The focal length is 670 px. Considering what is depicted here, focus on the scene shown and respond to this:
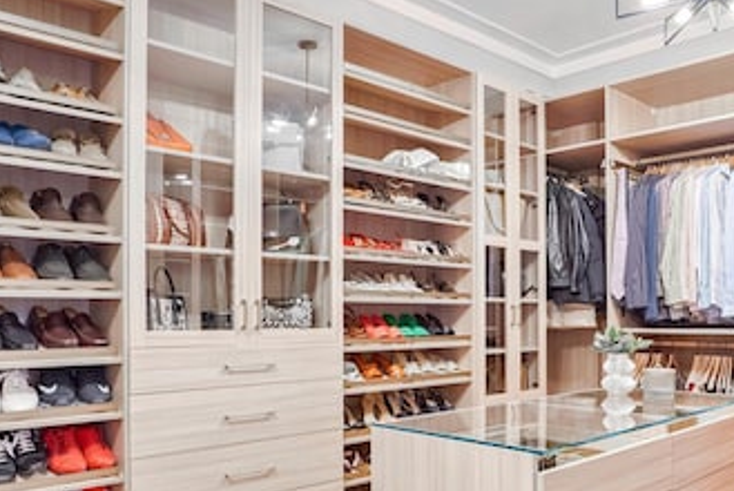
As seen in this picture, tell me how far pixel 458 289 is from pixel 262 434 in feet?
4.50

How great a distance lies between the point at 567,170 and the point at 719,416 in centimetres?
264

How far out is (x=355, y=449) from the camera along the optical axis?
303cm

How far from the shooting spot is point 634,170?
3.75 m

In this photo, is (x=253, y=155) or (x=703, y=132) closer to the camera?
(x=253, y=155)

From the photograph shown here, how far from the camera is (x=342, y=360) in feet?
9.36

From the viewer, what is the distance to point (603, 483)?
1.45 meters

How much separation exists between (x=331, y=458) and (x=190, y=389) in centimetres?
69

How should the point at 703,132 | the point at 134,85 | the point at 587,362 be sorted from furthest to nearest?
the point at 587,362 → the point at 703,132 → the point at 134,85

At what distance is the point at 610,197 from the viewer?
3665 millimetres

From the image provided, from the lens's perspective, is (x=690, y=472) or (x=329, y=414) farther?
(x=329, y=414)

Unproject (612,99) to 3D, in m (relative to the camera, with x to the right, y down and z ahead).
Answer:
(1.38, -0.81, 3.68)

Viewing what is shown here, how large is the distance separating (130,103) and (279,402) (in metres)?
1.19

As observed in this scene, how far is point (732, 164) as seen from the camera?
3.25 metres

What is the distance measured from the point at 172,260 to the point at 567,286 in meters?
2.25

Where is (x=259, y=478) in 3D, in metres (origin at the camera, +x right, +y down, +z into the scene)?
(-0.40, 0.89, 2.52)

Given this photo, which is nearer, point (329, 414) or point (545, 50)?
point (329, 414)

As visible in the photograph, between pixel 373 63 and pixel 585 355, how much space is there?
7.15 ft

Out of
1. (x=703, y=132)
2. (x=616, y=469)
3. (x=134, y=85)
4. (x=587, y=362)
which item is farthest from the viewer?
(x=587, y=362)

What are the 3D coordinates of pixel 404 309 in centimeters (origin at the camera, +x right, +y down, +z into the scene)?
(21, 34, 350)

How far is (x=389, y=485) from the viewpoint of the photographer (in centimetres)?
161

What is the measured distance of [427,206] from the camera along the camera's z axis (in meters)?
3.42

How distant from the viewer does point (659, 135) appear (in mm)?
3486
